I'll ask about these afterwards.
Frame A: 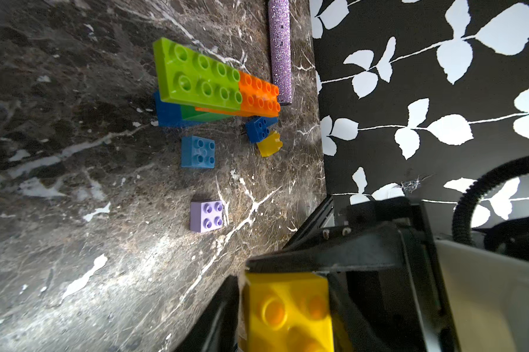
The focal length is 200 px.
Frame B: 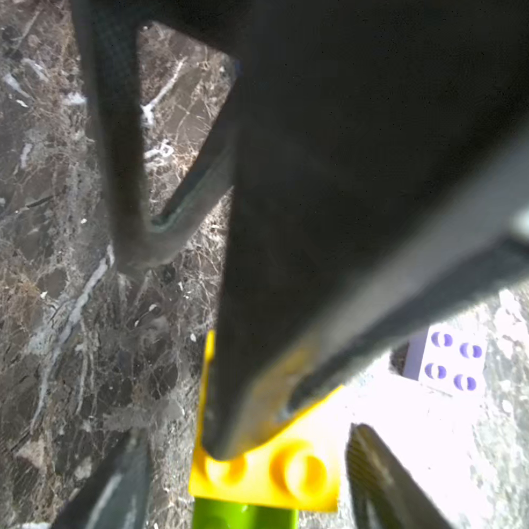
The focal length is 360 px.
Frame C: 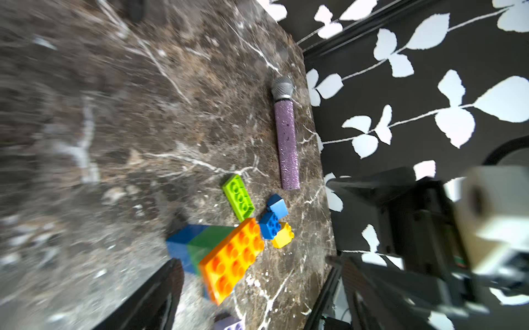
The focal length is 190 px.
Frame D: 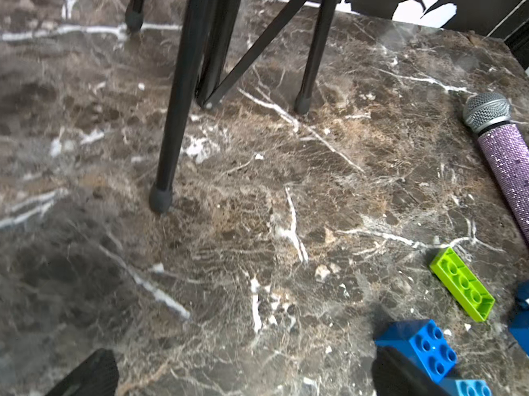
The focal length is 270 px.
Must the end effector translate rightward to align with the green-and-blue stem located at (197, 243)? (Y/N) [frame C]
N
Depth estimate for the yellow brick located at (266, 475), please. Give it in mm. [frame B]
about 75mm
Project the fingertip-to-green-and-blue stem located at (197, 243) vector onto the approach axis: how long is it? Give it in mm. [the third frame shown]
about 57mm
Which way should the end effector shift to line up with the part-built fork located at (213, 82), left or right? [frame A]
left
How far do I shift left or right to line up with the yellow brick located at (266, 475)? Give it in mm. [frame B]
5mm right
